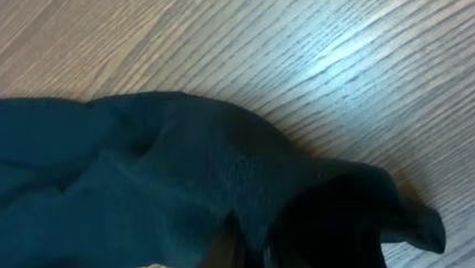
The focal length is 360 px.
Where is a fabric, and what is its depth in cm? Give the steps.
Location: (64, 191)
Edge pixels: (171, 92), (173, 266)
Apparent size = √((173 - 171)² + (266 - 92)²) = 174 px
Physical size ≈ 15.5 cm
Depth = focal length × physical size / apparent size = 360 × 15.5 / 174 = 32.1 cm
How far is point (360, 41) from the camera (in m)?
0.283
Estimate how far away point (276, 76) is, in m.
0.303
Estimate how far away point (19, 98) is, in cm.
38.9
